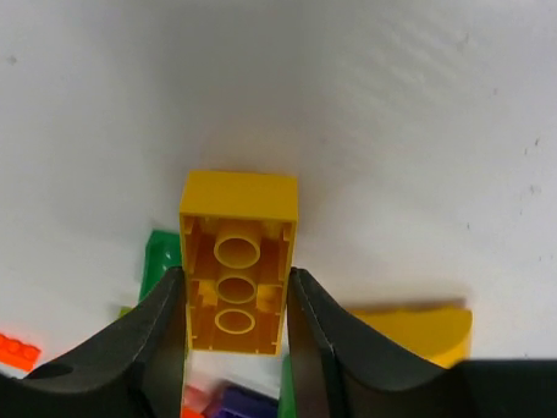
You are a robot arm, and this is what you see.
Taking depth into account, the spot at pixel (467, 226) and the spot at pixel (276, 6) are 3.5 in apart.
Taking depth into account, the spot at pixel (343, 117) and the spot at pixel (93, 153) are 3.0 in apart.
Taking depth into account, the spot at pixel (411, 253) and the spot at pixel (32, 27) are 5.1 in apart.
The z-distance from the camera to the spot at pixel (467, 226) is 6.0 in.
